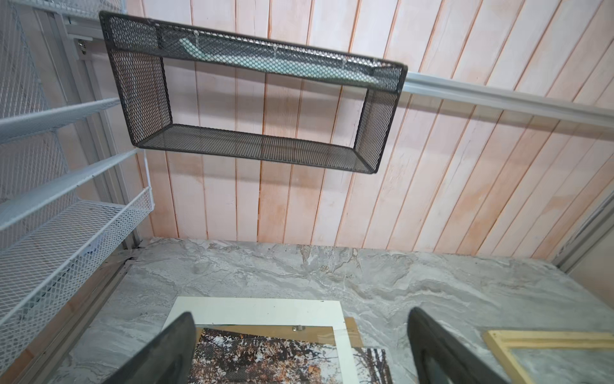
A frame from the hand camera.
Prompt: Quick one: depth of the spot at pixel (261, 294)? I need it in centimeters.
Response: I'd estimate 42 centimeters.

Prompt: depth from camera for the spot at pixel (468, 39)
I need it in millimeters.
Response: Close to 388 millimeters.

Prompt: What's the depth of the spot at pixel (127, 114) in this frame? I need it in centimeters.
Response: Its depth is about 26 centimeters.

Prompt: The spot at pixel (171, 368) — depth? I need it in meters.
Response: The camera is 0.08 meters from the spot at pixel (171, 368).

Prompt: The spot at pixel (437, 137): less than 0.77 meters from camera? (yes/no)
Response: Yes.

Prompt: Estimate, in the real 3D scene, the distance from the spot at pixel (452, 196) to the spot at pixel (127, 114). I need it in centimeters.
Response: About 66 centimeters.

